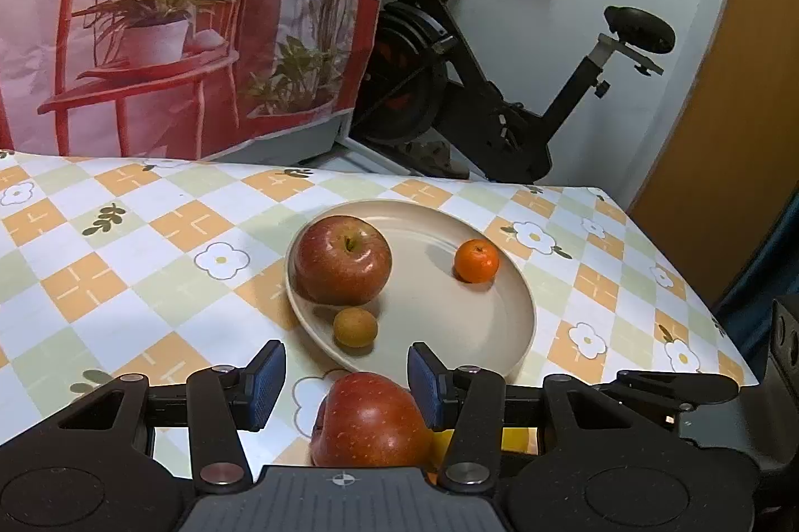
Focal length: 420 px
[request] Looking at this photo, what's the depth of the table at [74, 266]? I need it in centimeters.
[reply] 28.3
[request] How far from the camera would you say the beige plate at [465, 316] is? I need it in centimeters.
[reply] 31.8
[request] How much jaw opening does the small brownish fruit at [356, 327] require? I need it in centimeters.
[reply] 2.9
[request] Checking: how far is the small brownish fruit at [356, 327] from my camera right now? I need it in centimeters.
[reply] 26.4
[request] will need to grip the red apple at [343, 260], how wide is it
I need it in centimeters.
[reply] 7.0
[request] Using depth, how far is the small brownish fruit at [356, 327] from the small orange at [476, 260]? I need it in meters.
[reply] 0.129
